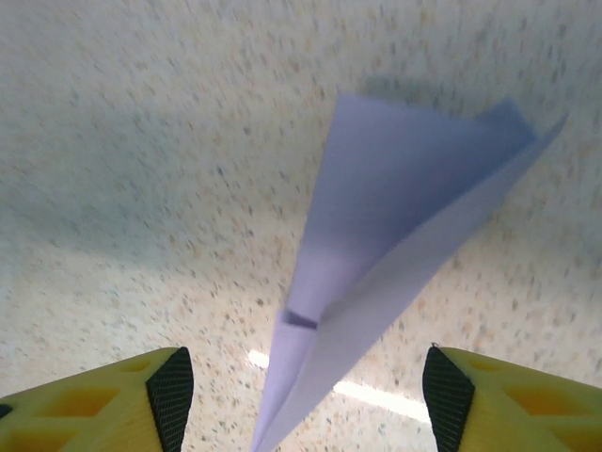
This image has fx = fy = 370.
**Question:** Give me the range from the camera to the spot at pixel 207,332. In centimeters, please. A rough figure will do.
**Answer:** Around 21 cm.

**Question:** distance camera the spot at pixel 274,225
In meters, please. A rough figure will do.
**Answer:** It's 0.19 m away.

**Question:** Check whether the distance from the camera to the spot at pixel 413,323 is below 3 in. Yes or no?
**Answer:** no

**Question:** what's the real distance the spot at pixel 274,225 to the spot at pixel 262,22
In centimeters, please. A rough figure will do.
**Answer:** Around 11 cm.

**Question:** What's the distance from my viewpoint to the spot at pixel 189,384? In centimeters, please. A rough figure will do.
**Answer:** It's roughly 9 cm from the lens.

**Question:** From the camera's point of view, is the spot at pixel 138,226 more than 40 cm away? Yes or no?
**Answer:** no

